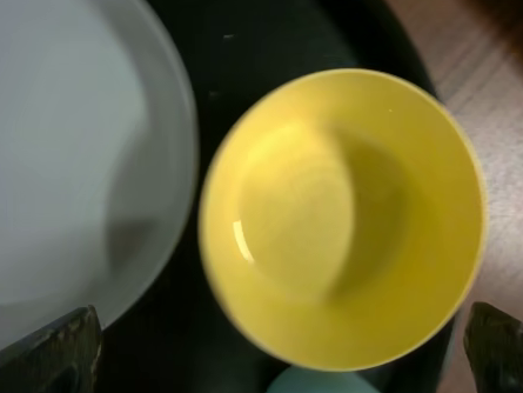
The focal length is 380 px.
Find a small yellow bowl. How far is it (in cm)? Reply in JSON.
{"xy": [341, 211], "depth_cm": 19.8}
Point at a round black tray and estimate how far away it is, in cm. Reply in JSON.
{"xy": [263, 31], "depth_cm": 18.9}
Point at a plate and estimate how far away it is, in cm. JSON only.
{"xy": [54, 126], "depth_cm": 17.0}
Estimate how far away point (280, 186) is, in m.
0.191
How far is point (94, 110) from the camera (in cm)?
17.3
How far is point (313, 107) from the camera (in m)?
0.174
